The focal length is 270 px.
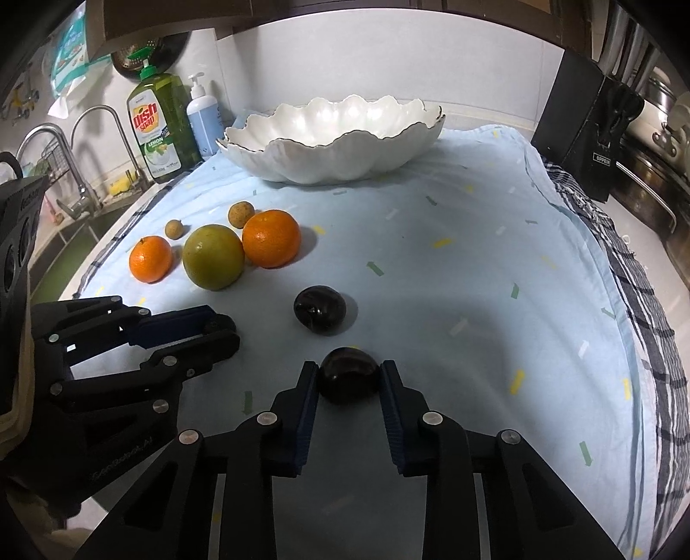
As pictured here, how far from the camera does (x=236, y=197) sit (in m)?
0.274

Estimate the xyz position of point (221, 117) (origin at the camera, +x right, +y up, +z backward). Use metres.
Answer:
(-0.257, 0.362, -0.403)

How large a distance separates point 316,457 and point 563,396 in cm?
13.7

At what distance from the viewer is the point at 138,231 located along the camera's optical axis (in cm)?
26.2

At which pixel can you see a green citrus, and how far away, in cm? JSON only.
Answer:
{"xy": [212, 257], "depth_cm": 16.2}

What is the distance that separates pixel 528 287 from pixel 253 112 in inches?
19.90

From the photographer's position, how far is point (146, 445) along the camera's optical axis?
2.45 inches

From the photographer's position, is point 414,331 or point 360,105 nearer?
point 414,331

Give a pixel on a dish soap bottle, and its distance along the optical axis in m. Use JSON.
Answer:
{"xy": [159, 125], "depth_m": 0.306}

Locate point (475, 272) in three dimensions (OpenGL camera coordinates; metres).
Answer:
(0.087, 0.016, -0.168)

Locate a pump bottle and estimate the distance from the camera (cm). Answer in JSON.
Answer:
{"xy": [202, 116], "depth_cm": 33.7}

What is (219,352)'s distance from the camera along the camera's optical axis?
0.440 feet

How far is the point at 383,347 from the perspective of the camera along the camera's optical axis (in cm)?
14.1

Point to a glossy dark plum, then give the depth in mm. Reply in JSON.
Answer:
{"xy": [347, 381], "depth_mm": 109}

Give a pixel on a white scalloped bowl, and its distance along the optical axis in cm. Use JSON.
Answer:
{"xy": [331, 161], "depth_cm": 21.4}

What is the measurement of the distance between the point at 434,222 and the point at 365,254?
71mm

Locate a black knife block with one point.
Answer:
(578, 129)

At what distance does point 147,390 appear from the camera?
8.3cm

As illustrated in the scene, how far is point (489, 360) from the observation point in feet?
0.420

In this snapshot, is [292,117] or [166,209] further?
[292,117]

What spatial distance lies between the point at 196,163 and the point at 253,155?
0.308 meters

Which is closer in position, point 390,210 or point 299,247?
point 299,247

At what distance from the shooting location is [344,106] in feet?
1.202
